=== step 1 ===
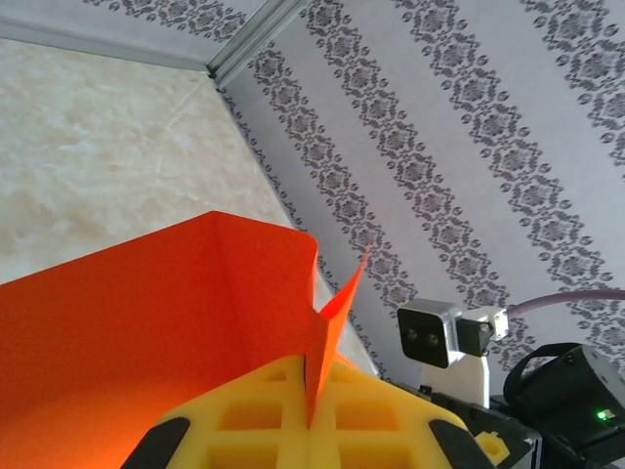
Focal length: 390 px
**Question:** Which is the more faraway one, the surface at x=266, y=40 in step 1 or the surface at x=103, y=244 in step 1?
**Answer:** the surface at x=266, y=40 in step 1

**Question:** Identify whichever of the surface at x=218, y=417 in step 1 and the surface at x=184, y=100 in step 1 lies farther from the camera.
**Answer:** the surface at x=184, y=100 in step 1

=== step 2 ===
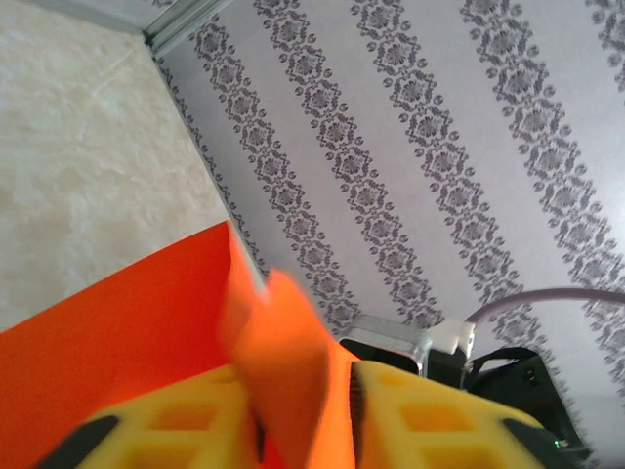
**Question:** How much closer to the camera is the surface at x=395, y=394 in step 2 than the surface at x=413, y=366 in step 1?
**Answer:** 641 mm

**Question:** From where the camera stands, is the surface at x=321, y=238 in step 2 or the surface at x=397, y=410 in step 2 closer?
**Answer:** the surface at x=397, y=410 in step 2

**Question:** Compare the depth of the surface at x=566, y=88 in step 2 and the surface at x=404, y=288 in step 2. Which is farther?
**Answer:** the surface at x=404, y=288 in step 2

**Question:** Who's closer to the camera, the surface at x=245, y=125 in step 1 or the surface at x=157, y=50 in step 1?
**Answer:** the surface at x=157, y=50 in step 1

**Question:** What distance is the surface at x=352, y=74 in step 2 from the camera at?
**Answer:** 610 mm

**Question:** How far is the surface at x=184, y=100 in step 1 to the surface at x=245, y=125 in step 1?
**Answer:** 182 mm

